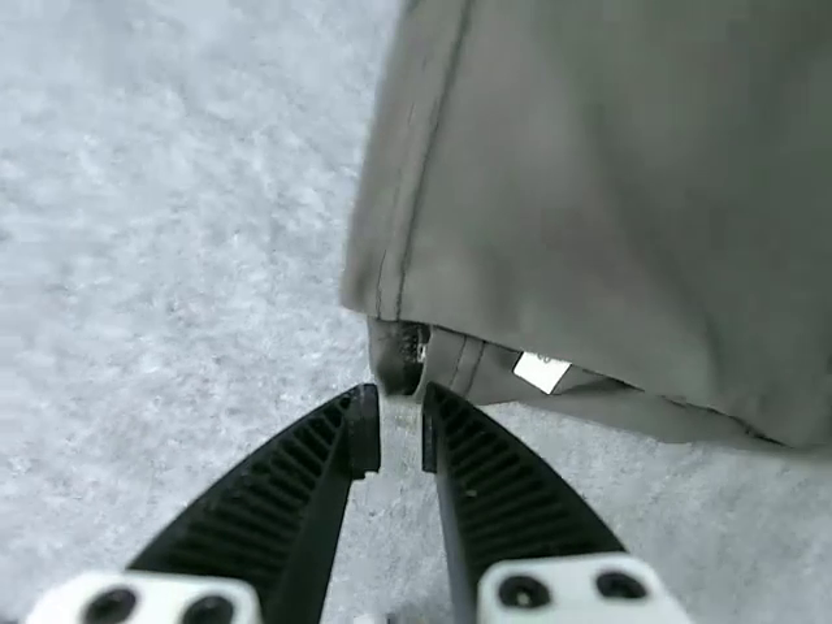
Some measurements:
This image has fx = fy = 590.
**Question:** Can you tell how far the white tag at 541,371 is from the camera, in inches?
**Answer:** 8.0 in

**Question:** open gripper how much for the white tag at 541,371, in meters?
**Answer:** 0.011 m

